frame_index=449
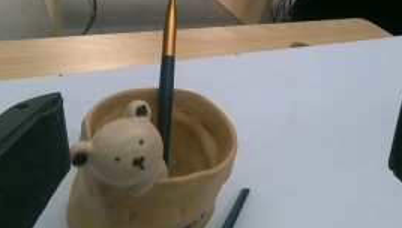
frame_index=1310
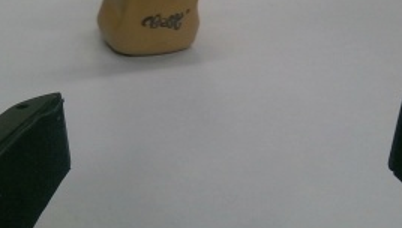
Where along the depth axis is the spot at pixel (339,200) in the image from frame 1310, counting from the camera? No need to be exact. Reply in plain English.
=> The spot at pixel (339,200) in the image from frame 1310 lies at roughly 19cm from the camera.
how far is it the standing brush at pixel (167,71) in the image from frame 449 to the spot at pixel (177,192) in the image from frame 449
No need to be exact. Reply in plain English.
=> The direct distance between the standing brush at pixel (167,71) in the image from frame 449 and the spot at pixel (177,192) in the image from frame 449 works out to 7cm.
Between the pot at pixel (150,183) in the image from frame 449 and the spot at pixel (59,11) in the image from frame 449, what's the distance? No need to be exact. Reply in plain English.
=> Between the pot at pixel (150,183) in the image from frame 449 and the spot at pixel (59,11) in the image from frame 449, the distance is 160cm.
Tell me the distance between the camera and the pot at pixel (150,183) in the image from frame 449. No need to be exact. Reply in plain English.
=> The camera depth at the pot at pixel (150,183) in the image from frame 449 is 13cm.
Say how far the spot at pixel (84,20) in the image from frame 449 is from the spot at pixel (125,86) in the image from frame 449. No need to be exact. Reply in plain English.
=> The spot at pixel (84,20) in the image from frame 449 and the spot at pixel (125,86) in the image from frame 449 are 162cm apart.
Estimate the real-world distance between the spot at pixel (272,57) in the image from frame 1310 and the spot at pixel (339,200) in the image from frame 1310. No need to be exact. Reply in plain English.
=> The distance from the spot at pixel (272,57) in the image from frame 1310 to the spot at pixel (339,200) in the image from frame 1310 is 15cm.
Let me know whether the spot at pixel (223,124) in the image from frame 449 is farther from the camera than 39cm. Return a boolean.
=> false
